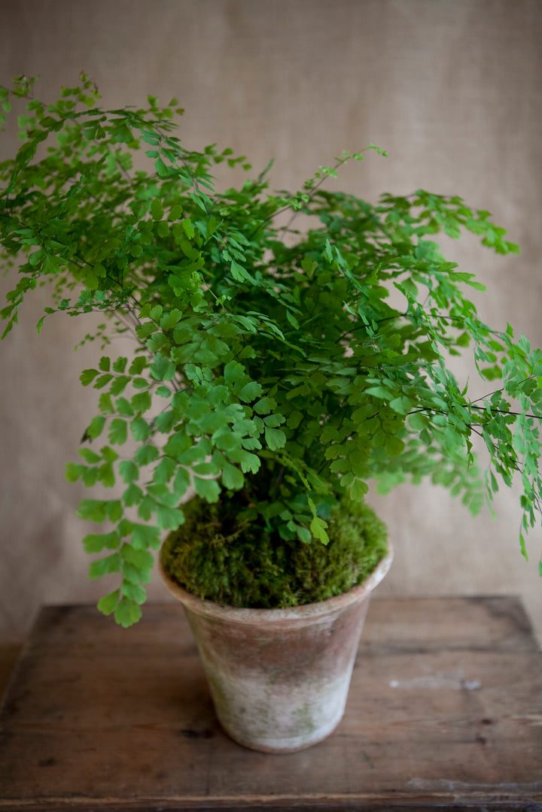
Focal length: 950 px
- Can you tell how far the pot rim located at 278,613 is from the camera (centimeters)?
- About 57.2 cm.
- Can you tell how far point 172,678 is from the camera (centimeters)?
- About 71.6 cm.
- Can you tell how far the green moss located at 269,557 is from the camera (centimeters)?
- About 60.6 cm.
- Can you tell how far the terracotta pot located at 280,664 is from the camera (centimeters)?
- About 60.0 cm.
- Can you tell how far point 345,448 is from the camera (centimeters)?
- About 50.9 cm.
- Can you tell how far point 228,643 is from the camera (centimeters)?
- About 59.8 cm.
